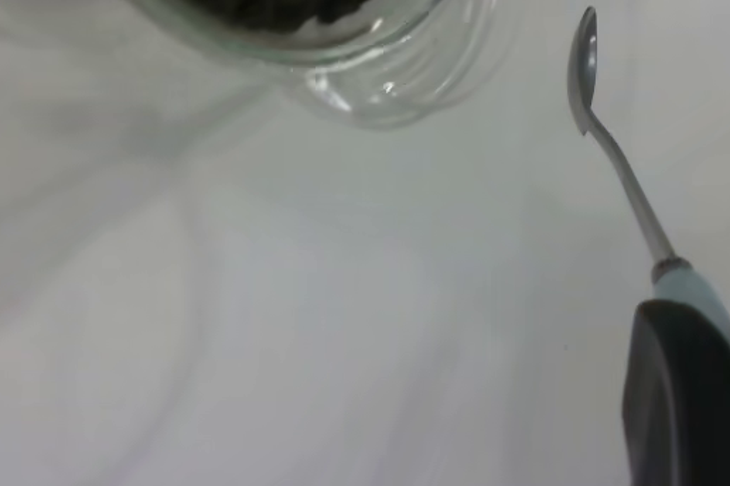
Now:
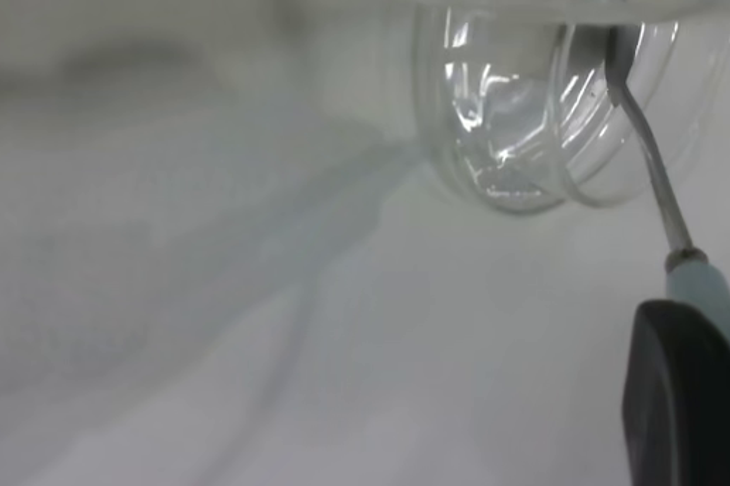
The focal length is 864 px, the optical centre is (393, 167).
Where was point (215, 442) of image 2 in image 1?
[179, 383]
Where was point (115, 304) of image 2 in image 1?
[74, 296]
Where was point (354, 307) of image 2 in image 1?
[269, 275]
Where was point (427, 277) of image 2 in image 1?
[330, 246]
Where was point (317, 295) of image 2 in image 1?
[234, 271]
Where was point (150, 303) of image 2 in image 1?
[100, 292]
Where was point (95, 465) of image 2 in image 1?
[88, 404]
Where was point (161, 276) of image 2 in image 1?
[104, 274]
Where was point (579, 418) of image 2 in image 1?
[527, 339]
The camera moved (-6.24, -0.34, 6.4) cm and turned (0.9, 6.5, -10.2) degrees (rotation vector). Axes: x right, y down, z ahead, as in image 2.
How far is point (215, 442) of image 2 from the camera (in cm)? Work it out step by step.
Same point in image 1: (179, 383)
Lens distortion: small
Corrected for the turn = (179, 383) rotated by (-0.9, -6.5, 10.2) degrees = (33, 354)
Disparity in x = 33 - 215 = -182 px
Pixels from centre = 33 - 393 = -360 px
Depth = (focal length * move right - pixels from centre * move ahead) / disparity = (864 * (-6.24) - (-360) * 6.4) / (-182) = (-5391.36 - (-2304)) / (-182) = -3087.36 / (-182) = 17.0 cm
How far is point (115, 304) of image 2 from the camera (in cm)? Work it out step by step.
Same point in image 1: (74, 296)
Lens distortion: small
Corrected for the turn = (74, 296) rotated by (-0.9, -6.5, 10.2) degrees = (-64, 246)
Disparity in x = -64 - 115 = -179 px
Pixels from centre = -64 - 393 = -457 px
Depth = (focal length * move right - pixels from centre * move ahead) / disparity = (864 * (-6.24) - (-457) * 6.4) / (-179) = (-5391.36 - (-2924.8)) / (-179) = -2466.56 / (-179) = 13.8 cm
